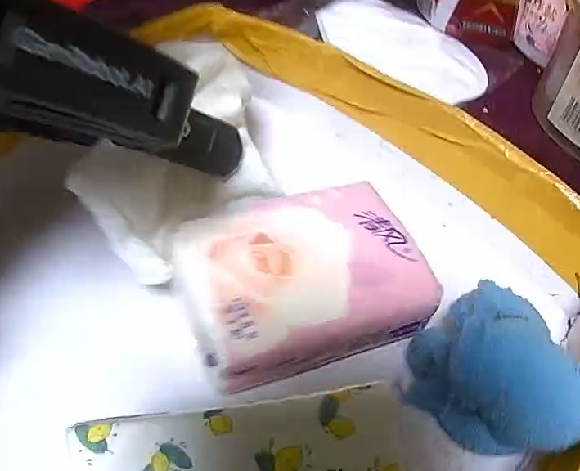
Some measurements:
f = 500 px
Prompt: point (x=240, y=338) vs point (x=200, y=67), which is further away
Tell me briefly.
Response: Farther: point (x=200, y=67)

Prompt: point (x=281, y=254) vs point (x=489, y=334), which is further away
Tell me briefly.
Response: Farther: point (x=281, y=254)

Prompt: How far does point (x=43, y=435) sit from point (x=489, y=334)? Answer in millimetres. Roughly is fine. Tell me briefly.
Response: Around 134 mm.

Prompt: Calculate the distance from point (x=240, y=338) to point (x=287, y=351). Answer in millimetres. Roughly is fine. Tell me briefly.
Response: Estimated: 13 mm.

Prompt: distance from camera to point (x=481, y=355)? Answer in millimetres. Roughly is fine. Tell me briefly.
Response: Somewhere near 123 mm.

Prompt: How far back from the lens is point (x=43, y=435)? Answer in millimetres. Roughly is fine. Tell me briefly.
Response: Somewhere near 132 mm.

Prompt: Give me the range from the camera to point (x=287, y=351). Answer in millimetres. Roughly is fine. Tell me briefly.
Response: About 137 mm from the camera.

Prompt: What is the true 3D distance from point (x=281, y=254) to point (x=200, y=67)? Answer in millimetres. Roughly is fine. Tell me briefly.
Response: Estimated: 91 mm.

